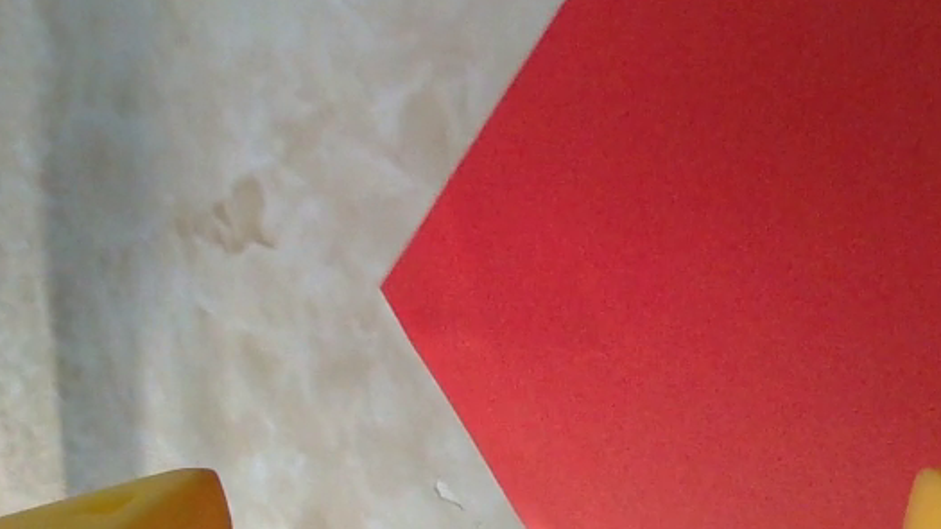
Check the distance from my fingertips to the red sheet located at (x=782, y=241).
~63 millimeters.
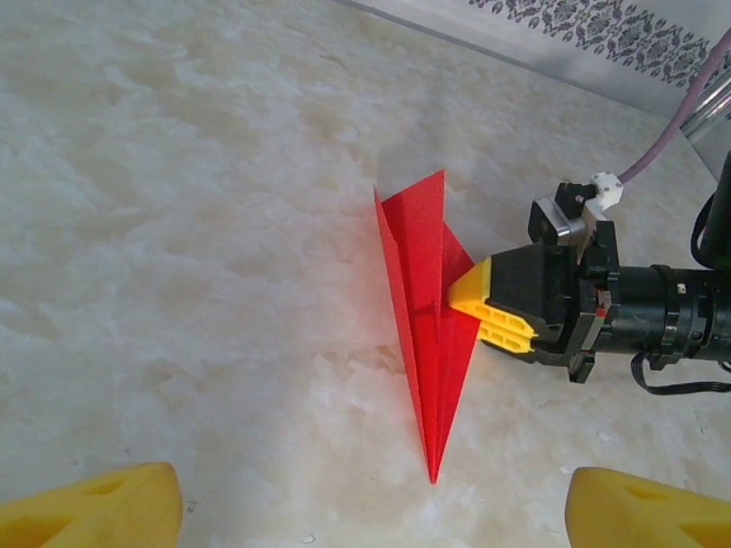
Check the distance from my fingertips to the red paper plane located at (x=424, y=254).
~243 millimeters.
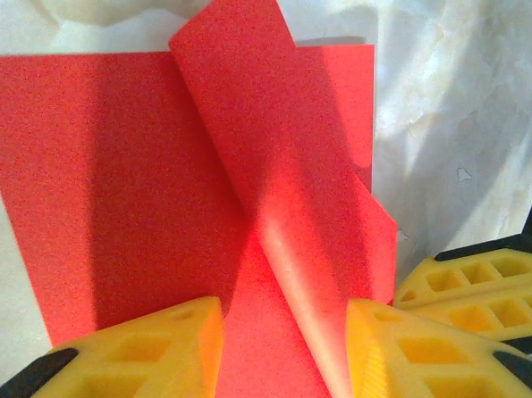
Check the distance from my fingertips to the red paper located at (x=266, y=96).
~57 millimeters.
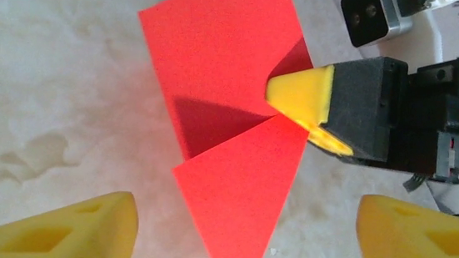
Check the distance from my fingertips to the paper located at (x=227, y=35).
~120 millimeters.
